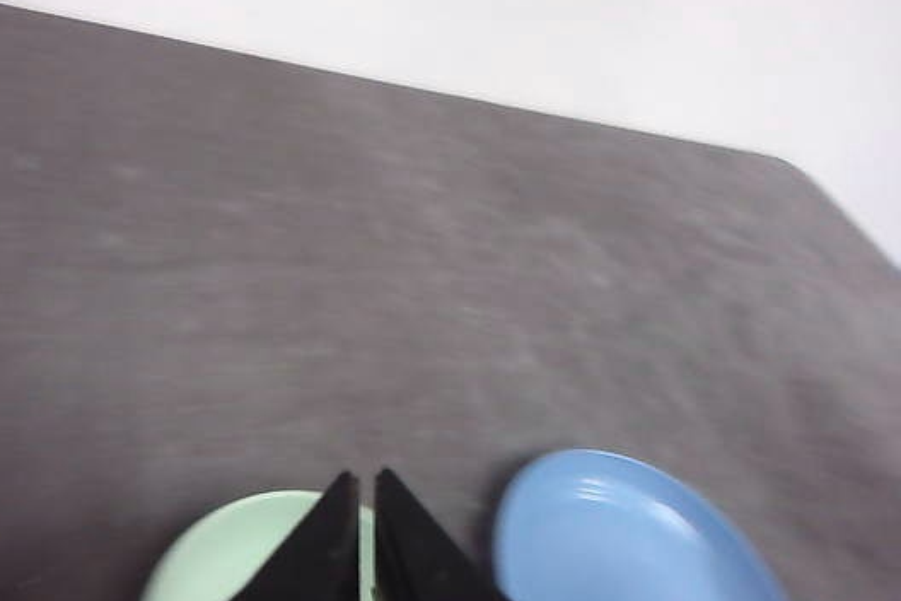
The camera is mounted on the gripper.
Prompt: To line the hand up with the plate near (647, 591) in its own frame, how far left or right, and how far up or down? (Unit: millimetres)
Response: In the gripper's own frame, pointing the fingers straight at the plate near (647, 591) calls for a shift of 166 mm right and 251 mm down.

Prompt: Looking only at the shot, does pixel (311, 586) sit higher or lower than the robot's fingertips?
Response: Pixel (311, 586) is lower in the shot.

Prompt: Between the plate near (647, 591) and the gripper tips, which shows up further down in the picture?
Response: The plate near (647, 591) is further down in the picture.

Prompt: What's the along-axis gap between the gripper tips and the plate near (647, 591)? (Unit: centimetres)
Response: Roughly 27.2 cm.

